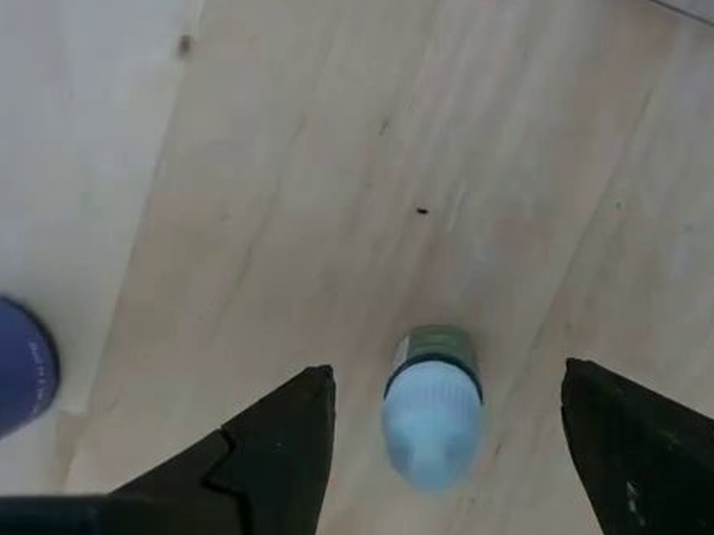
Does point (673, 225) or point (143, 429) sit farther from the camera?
My answer is point (143, 429).
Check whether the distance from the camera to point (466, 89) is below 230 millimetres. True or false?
True.
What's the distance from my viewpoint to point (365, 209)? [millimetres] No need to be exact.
Its depth is about 116 millimetres.
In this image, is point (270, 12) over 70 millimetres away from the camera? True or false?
True.
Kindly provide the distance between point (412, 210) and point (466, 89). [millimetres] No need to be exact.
Just about 27 millimetres.
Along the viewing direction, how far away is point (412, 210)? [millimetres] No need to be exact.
Somewhere near 115 millimetres.
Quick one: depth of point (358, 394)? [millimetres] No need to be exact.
123 millimetres or so.
